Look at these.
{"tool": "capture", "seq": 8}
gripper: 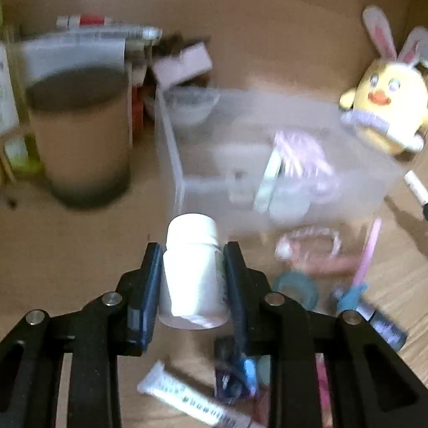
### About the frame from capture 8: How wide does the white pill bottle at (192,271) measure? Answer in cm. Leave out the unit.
2.5

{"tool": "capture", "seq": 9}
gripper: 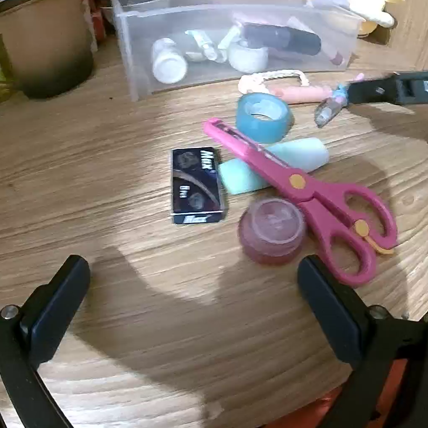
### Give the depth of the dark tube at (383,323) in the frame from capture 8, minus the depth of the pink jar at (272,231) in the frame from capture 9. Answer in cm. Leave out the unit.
2.8

